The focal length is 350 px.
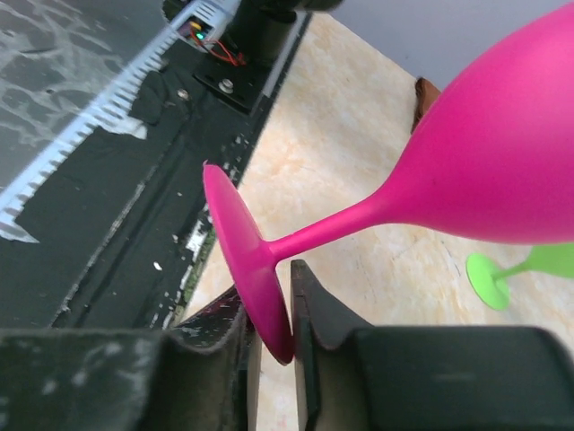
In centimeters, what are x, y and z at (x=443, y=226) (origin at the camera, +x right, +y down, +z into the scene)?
(5.5, 0.3, 12.3)

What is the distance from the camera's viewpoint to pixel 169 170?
28.6 cm

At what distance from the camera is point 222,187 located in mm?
117

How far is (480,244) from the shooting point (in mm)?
473

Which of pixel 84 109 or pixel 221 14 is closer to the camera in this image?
pixel 84 109

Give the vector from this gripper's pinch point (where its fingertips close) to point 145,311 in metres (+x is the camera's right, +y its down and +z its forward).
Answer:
(-0.089, 0.040, 0.080)

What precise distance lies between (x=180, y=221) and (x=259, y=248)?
16.8 centimetres

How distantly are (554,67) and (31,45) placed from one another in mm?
342

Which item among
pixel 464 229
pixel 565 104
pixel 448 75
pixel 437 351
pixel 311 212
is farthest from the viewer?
pixel 448 75

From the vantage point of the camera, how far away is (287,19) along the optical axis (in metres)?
0.373

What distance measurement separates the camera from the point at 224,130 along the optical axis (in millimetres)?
339

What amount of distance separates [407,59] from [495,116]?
65.8cm

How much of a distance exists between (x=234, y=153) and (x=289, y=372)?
0.644ft

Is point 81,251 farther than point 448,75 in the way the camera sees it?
No

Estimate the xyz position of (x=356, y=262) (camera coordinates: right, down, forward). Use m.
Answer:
(0.068, 0.043, 0.344)

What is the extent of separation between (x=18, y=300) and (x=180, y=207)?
0.119m

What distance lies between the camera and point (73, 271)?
0.709 feet

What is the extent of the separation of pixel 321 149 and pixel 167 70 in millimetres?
180

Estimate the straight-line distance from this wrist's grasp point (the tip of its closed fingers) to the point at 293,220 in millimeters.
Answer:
183

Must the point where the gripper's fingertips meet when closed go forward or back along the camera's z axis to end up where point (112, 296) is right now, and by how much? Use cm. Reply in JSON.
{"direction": "forward", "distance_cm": 7.3}

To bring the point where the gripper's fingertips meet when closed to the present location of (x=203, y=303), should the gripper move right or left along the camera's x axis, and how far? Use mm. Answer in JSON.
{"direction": "left", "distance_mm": 56}

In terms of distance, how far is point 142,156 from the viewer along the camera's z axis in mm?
278

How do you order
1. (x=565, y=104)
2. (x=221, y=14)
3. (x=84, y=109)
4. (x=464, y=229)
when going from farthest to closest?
(x=221, y=14) > (x=84, y=109) > (x=464, y=229) > (x=565, y=104)

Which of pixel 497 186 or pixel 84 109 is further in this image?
pixel 84 109

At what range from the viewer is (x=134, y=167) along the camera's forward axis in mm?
271

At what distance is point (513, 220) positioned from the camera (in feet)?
0.361

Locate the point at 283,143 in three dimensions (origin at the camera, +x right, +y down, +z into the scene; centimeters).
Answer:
(-0.3, -8.1, 37.7)
